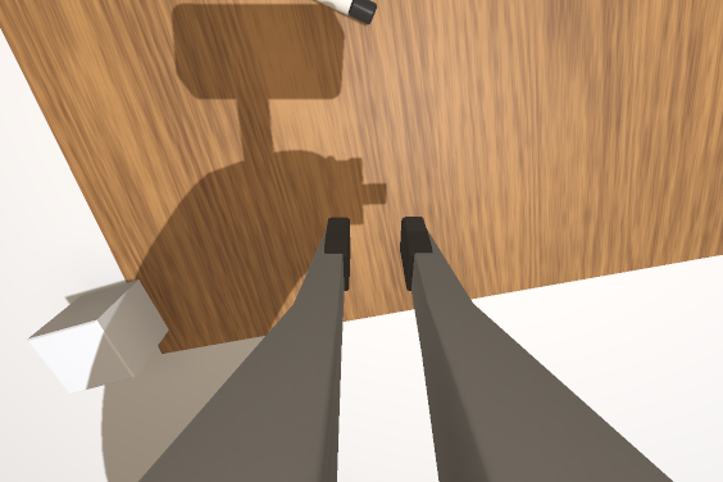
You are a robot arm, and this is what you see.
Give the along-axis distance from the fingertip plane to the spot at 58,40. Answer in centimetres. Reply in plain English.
The gripper's remaining advance to be level with the spot at 58,40 is 8.8 cm.
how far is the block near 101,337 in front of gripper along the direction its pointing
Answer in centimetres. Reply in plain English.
The axial distance from the jaws to the block near 101,337 is 2.5 cm.
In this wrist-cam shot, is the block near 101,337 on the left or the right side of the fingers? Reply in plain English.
Compared with the jaws, the block near 101,337 is off to the left.
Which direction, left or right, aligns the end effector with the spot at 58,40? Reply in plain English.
The spot at 58,40 lies to the gripper's left.
